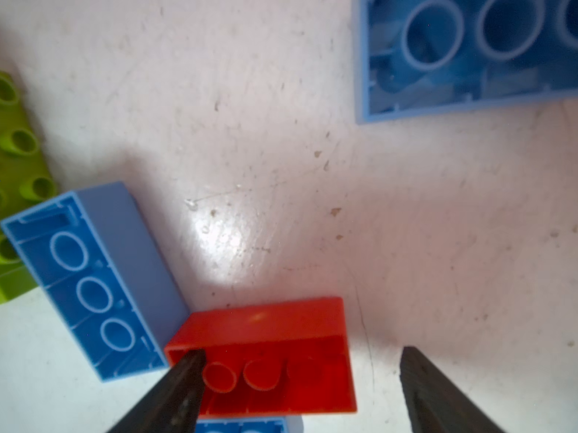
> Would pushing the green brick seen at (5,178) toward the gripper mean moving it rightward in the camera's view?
yes
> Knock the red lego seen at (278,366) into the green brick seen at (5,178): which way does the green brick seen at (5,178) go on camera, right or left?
left
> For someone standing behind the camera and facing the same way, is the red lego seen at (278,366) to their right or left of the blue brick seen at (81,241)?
right
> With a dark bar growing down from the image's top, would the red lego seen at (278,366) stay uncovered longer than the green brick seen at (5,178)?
yes
